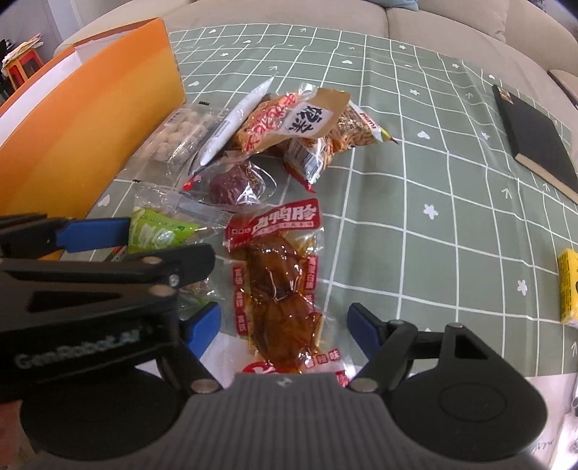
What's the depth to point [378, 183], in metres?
Point [378, 183] sits about 0.203 metres away.
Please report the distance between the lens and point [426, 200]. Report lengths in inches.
7.7 inches or so.
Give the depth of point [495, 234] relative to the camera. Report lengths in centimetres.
It's 17.9 centimetres away.
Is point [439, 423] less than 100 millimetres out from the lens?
Yes
